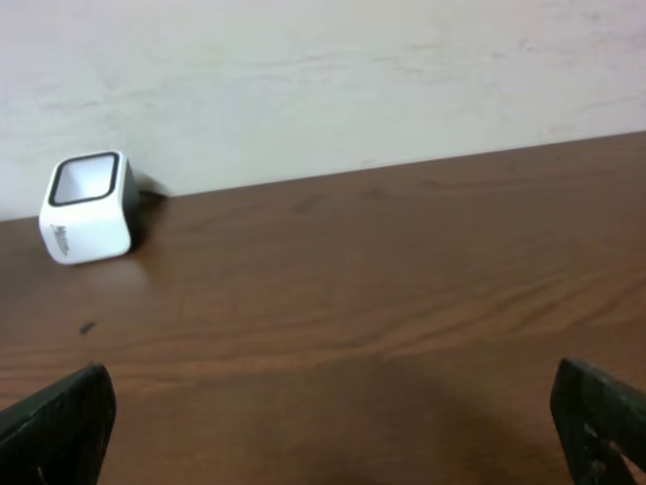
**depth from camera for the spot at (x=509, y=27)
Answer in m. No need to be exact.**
approx. 0.53 m

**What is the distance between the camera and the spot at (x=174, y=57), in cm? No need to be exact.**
approx. 52 cm

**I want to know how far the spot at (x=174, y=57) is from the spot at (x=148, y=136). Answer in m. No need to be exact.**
approx. 0.11 m

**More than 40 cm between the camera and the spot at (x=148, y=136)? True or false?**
true

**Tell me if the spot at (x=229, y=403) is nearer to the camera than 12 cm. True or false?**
false

